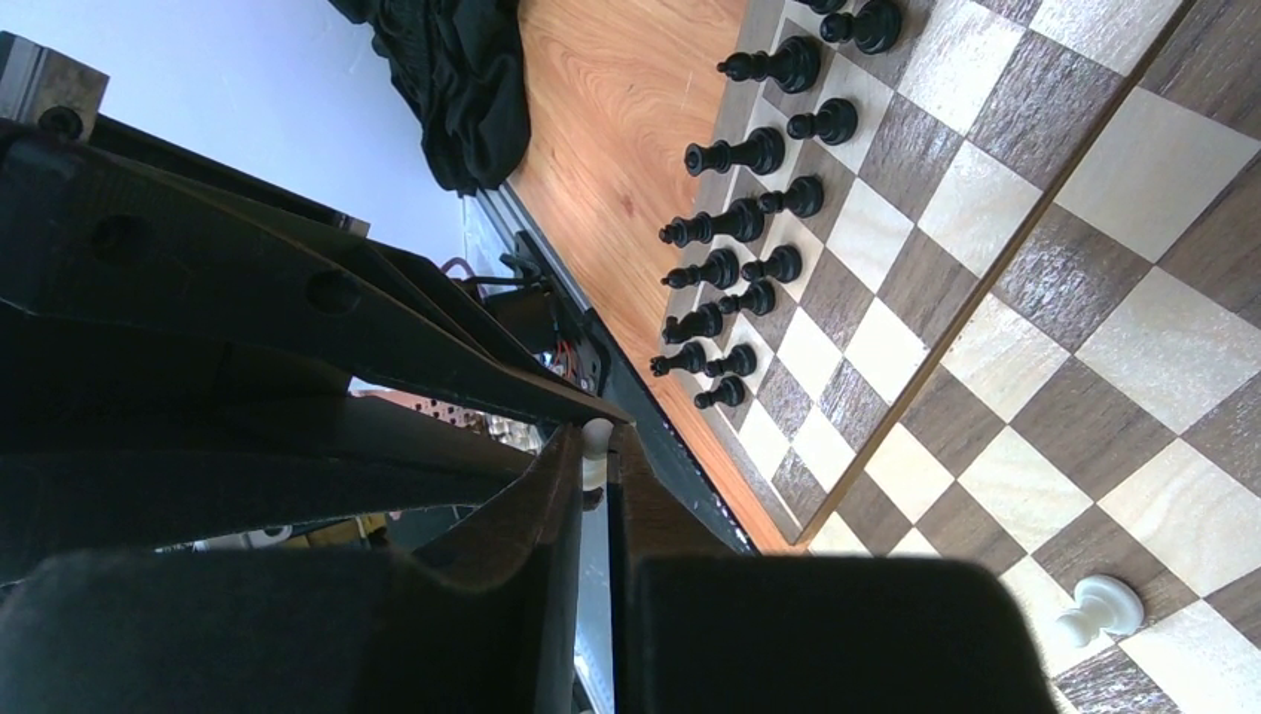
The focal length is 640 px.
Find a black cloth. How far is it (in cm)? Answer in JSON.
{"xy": [448, 40], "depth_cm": 54.2}
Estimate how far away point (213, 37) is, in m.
0.590
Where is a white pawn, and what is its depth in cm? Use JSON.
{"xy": [1110, 606], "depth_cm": 17.3}
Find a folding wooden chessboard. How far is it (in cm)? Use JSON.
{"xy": [995, 417], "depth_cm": 19.6}
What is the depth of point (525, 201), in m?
0.630
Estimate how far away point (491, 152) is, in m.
0.588
